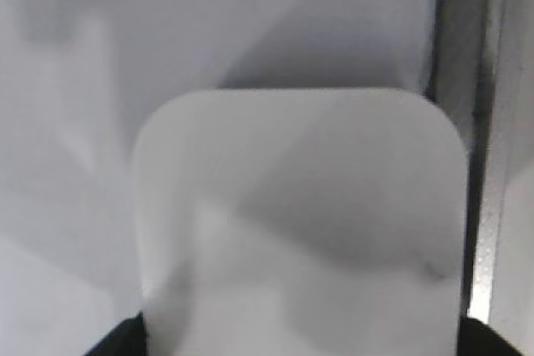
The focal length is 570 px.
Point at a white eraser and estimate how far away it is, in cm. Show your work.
Pixel: (302, 269)
Edges: (145, 313), (458, 313)
Apparent size = 458 - 145 = 313 px
Physical size ≈ 5.9 cm
Distance = focal length · physical size / apparent size = 570 · 5.9 / 313 = 10.7 cm
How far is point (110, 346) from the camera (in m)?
0.101
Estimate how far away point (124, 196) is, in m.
0.136
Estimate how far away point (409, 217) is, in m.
0.102
